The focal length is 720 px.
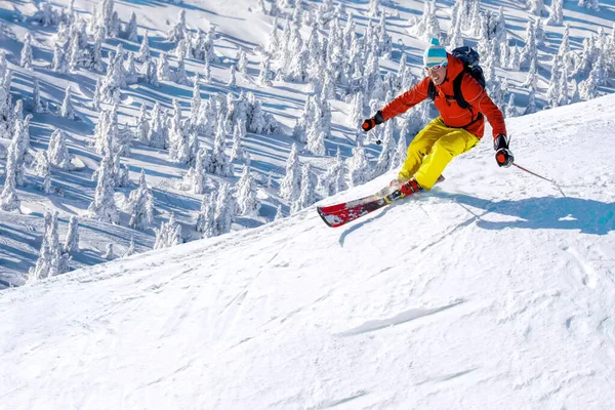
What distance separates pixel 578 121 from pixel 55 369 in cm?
1045

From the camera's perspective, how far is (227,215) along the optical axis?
259ft

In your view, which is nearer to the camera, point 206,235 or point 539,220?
point 539,220

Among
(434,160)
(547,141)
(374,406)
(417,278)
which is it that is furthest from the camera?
(547,141)

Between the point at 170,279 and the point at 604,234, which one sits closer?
the point at 604,234

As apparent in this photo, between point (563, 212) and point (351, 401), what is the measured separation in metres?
4.26

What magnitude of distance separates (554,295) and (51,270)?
203 ft

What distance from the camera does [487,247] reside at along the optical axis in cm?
913

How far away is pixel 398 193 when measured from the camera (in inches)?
422

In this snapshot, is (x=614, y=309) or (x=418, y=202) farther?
(x=418, y=202)

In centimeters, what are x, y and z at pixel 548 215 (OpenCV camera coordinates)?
(326, 15, 973)

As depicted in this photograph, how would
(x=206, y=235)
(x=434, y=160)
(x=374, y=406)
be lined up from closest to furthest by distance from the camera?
(x=374, y=406) → (x=434, y=160) → (x=206, y=235)

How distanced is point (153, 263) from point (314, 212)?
3048mm

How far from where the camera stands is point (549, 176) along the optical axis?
440 inches

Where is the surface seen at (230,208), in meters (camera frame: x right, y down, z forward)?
(-8.56, 0.40, 79.81)

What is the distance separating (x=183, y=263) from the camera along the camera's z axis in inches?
481

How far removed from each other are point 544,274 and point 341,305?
2421 millimetres

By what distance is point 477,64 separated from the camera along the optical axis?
10.5 m

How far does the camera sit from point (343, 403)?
7.50 meters

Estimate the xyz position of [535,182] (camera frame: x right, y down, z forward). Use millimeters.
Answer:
(3475, -336, 10992)

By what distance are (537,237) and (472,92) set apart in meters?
2.38

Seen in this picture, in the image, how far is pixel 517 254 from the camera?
8.86 m

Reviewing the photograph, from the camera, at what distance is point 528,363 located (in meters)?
7.39
